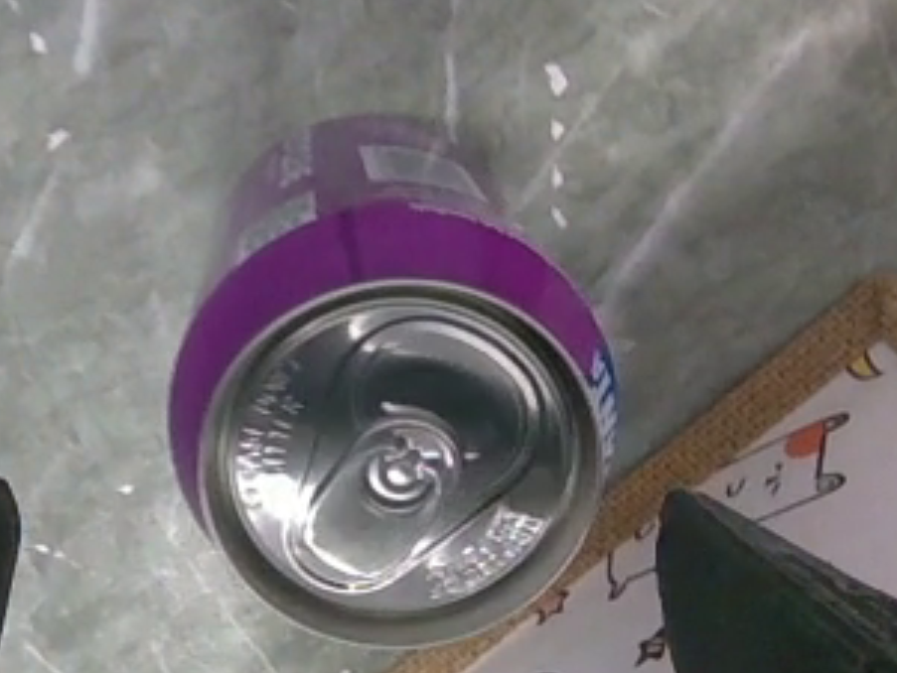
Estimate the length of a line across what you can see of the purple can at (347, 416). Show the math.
True span: about 5.9 cm
Edge pixels: (207, 526), (547, 260)
Apparent span = sqrt((547 - 207)^2 + (526 - 260)^2) = 432 px
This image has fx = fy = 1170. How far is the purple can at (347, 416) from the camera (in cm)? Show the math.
Depth = focal length * true span / apparent span = 1170 * 5.9 / 432 = 16.0 cm
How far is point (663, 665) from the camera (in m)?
0.229
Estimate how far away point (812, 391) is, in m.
0.270
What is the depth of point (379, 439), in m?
0.154
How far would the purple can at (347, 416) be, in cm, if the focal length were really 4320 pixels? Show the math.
Depth = focal length * true span / apparent span = 4320 * 5.9 / 432 = 59.0 cm
